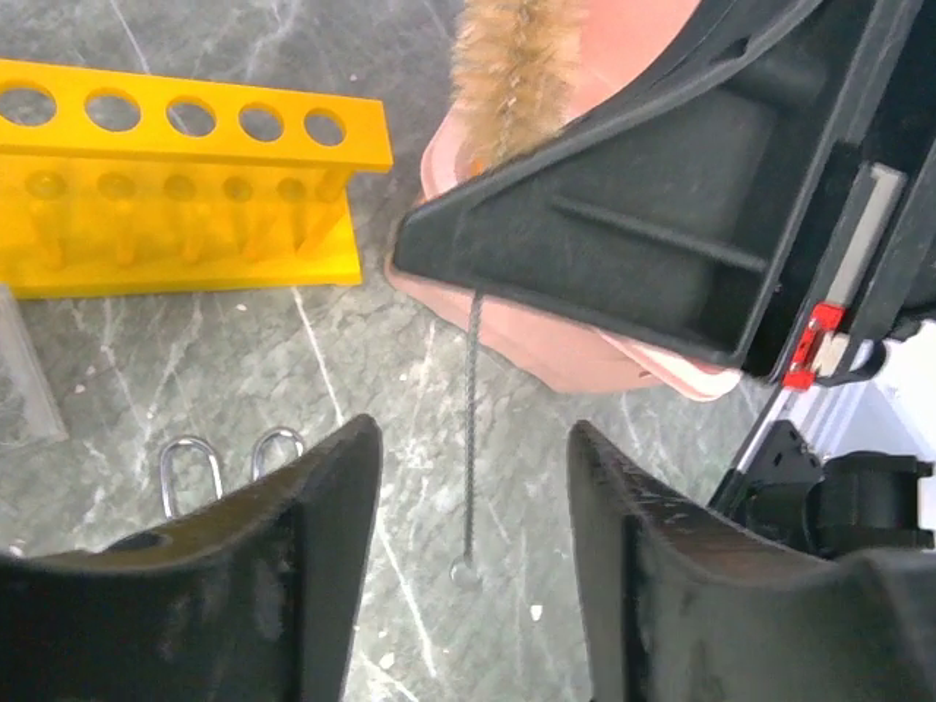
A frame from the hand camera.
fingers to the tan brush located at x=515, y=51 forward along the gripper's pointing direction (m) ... 0.056
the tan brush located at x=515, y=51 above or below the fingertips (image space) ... above
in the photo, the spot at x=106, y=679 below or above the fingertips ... below
